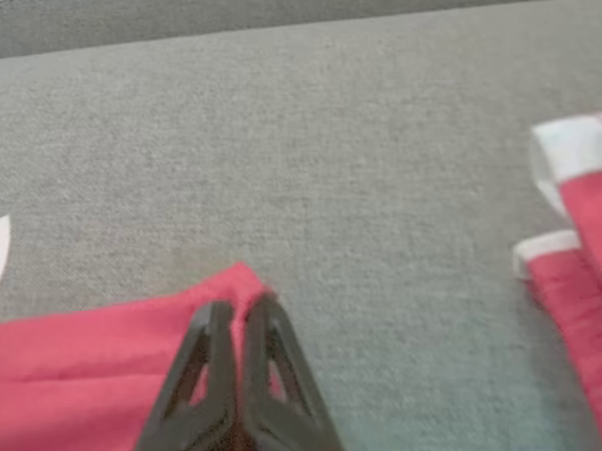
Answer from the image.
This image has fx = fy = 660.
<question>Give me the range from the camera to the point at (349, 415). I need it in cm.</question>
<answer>14.1</answer>
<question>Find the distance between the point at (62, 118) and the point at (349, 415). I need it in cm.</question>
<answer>15.0</answer>
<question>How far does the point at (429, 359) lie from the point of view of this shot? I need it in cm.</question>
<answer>14.9</answer>
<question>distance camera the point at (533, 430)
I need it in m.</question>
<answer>0.137</answer>
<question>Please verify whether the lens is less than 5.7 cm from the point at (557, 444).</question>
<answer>No</answer>
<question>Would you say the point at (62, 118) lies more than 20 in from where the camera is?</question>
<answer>No</answer>
